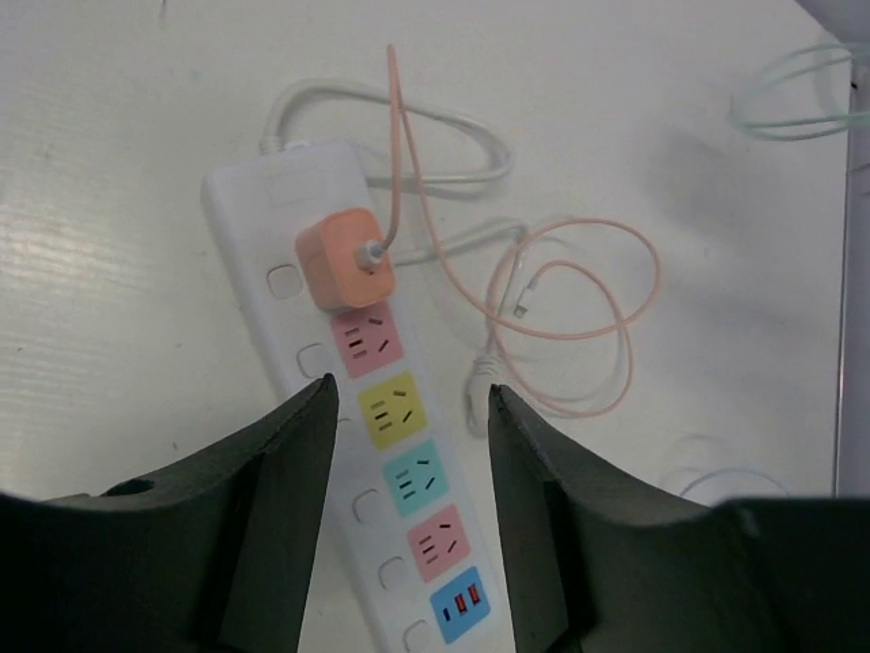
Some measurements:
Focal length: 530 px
> A stop to keep the orange plug from being dragged toward the gripper should go on which side of the orange plug, right or left, in the camera's view?
right
> Seen from the camera, to align the gripper with the orange plug, should I move the gripper right or left?
left
